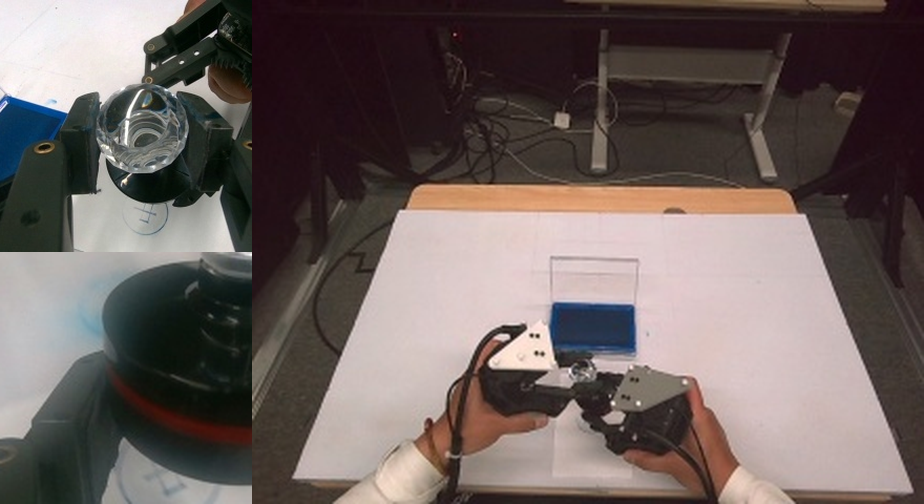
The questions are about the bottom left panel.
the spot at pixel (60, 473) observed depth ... 72 mm
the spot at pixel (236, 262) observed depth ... 64 mm
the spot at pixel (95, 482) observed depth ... 77 mm
